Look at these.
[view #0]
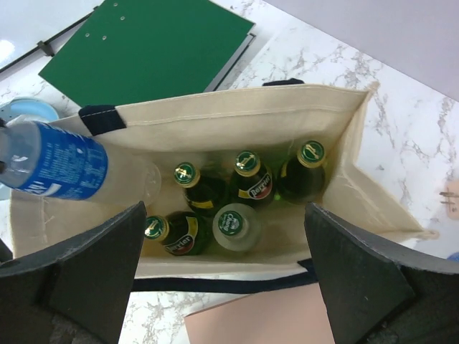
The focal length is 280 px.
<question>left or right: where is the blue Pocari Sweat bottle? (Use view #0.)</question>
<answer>Left.</answer>
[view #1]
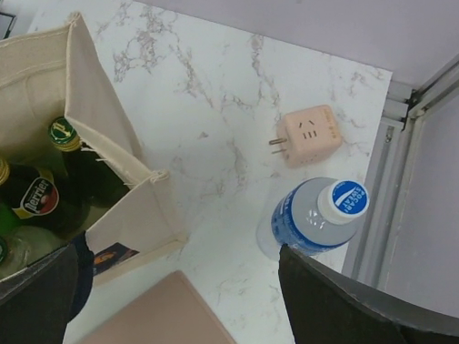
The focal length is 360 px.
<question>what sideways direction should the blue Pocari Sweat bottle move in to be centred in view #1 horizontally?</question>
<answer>Left.</answer>
